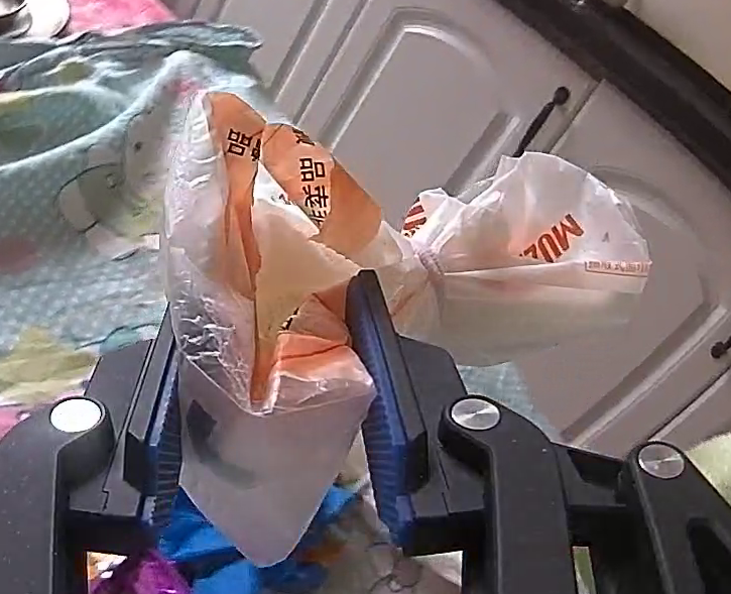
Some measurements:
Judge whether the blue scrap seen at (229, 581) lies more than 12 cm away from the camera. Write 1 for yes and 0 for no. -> 1
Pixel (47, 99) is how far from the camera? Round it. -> 31 cm
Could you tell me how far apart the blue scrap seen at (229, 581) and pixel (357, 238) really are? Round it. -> 11 cm
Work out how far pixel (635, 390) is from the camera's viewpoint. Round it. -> 82 cm
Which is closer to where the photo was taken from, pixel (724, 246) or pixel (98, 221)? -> Pixel (98, 221)
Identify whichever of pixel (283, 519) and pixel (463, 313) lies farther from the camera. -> Pixel (463, 313)
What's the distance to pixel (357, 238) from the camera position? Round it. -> 12 cm
